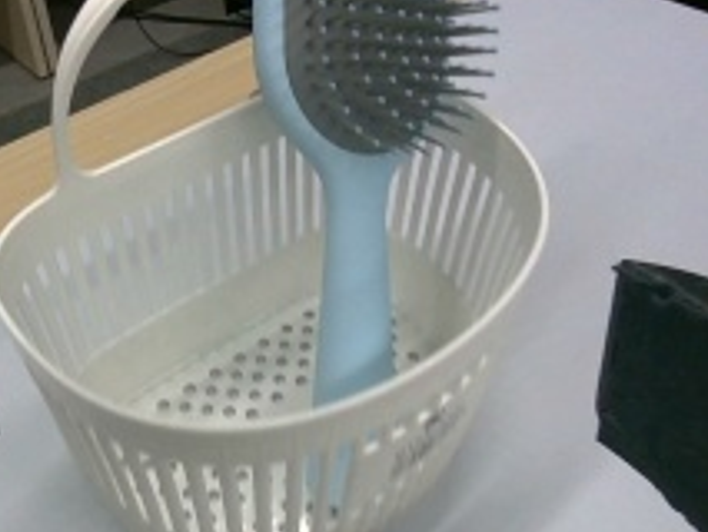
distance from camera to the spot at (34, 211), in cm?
20.3
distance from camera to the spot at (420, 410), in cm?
18.7
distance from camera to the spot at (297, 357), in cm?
29.4
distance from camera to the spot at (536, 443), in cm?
28.8
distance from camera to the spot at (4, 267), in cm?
19.1
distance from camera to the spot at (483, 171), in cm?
24.7
